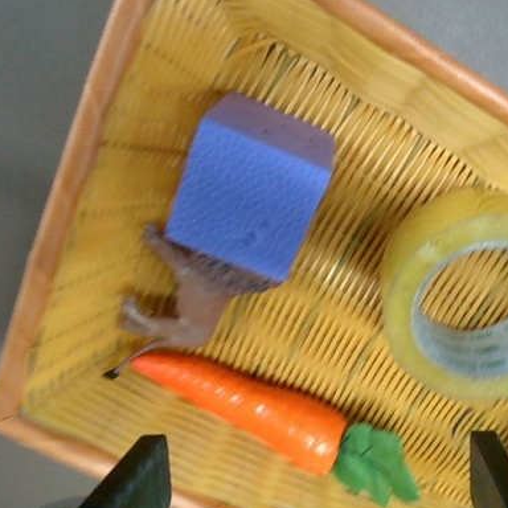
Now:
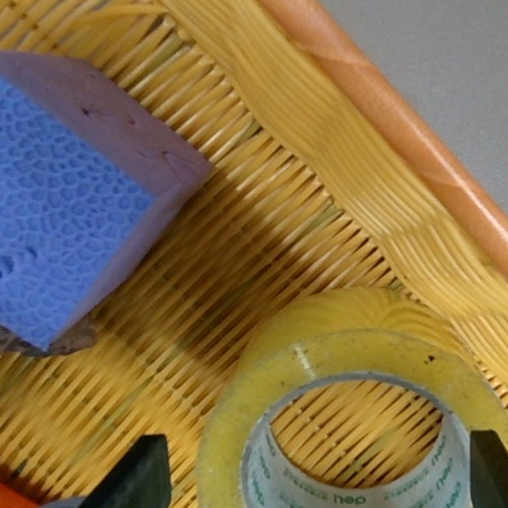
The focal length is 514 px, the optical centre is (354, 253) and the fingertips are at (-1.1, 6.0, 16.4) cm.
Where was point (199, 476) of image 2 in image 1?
[388, 336]
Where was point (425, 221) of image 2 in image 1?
[494, 136]
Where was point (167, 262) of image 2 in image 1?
[318, 210]
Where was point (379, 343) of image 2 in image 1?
[483, 223]
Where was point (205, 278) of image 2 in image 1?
[346, 213]
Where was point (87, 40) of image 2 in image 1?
[230, 76]
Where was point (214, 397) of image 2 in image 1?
[371, 291]
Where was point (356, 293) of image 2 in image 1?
[454, 194]
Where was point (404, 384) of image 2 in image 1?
[503, 247]
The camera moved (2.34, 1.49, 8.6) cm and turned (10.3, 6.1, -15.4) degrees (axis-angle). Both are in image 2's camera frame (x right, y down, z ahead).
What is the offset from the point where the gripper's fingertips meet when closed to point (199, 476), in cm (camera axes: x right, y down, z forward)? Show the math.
Same point in image 1: (388, 336)
Lens distortion: small
Corrected for the turn = (388, 336) rotated by (-10.3, -6.1, 15.4) degrees = (297, 433)
Parallax in x = 297 - 199 = 98 px
Pixels from centre = 297 - 354 = -57 px
Depth = (focal length · move right - pixels from centre · move ahead) / parallax = (514 · 2.34 - (-57) · 8.6) / 98 = (1202.76 - (-490.2)) / 98 = 1692.96 / 98 = 17.3 cm
Right of the camera ≈ -5.3 cm
Down from the camera ≈ 7.6 cm
Offset = (right, down, depth) - fingertips = (-5.3, 7.6, 17.3) - (-1.1, 6.0, 16.4) = (-4.2, 1.6, 0.9) cm
Between the fingers? maybe
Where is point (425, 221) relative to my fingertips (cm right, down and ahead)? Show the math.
Same point in image 1: (494, 136)
Lens distortion: small
Corrected for the turn = (494, 136) rotated by (-10.3, -6.1, 15.4) degrees = (448, 263)
Parallax in y = 263 - 221 = 42 px
Pixels from centre = 263 - 253 = 10 px
Depth = (focal length · move down - pixels from centre · move ahead) / parallax = (514 · 1.49 - 10 · 8.6) / 42 = (765.86 - 86) / 42 = 679.86 / 42 = 16.2 cm
Right of the camera = (x - centre x) · depth / focal length = (425 - 354) · 16.2 / 514 = 2.2 cm
Down from the camera = (y - centre y) · depth / focal length = (221 - 253) · 16.2 / 514 = -1.0 cm
Offset = (right, down, depth) - fingertips = (2.2, -1.0, 16.2) - (-1.1, 6.0, 16.4) = (3.3, -7.0, -0.2) cm
Between the fingers? no
